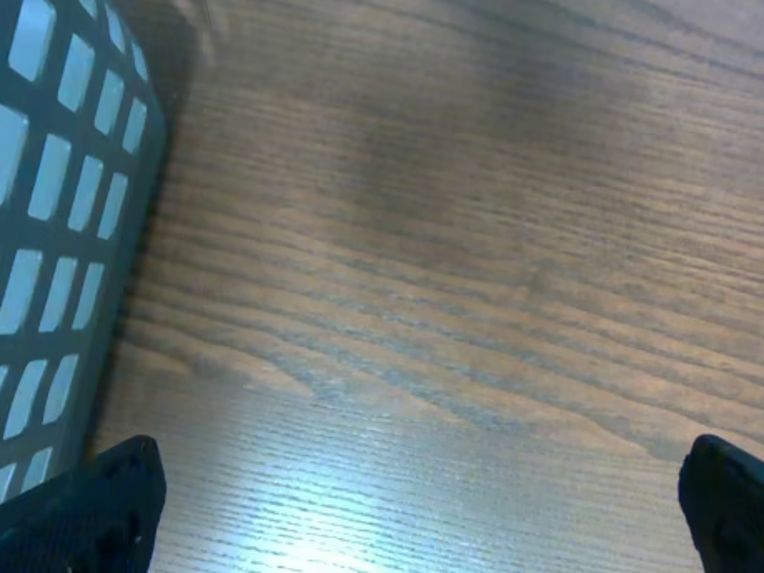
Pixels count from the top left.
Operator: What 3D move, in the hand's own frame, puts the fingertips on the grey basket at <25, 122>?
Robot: 110 mm left, 45 mm up and 82 mm forward
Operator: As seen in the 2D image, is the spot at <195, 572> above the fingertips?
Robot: no
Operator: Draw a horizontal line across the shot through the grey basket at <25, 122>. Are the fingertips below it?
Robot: yes
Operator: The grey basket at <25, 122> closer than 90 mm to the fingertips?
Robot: no
